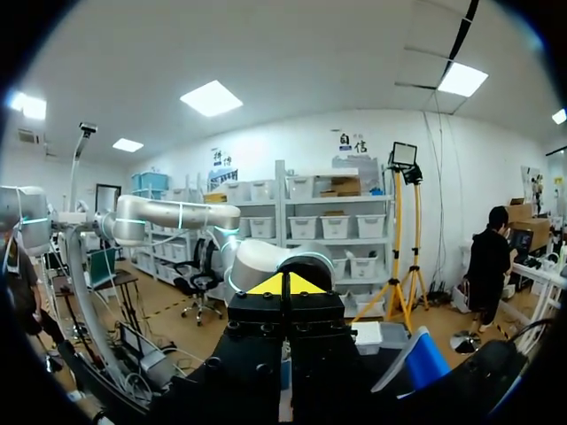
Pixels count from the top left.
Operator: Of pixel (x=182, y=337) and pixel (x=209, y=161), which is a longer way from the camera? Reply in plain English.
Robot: Pixel (x=209, y=161), I'd say.
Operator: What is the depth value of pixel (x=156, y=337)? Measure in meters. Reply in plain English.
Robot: 1.17 metres.
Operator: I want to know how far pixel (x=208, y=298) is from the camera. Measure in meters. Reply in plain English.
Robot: It's roughly 2.28 metres from the lens.
